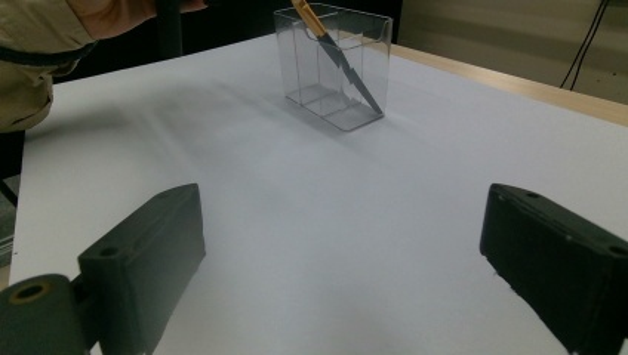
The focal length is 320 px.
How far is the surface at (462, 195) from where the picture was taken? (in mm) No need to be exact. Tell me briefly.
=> Estimated at 247 millimetres.
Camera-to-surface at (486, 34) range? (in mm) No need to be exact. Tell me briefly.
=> Roughly 1255 millimetres from the viewpoint.
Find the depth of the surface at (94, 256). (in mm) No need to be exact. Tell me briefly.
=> Close to 60 millimetres.
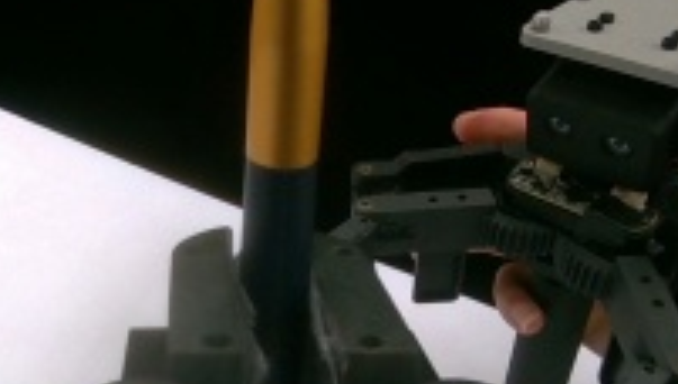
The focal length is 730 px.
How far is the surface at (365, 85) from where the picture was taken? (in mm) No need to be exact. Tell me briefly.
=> Estimated at 1085 millimetres.
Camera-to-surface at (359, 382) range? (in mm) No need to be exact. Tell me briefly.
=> Roughly 75 millimetres from the viewpoint.
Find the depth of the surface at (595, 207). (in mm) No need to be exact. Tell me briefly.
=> Close to 257 millimetres.
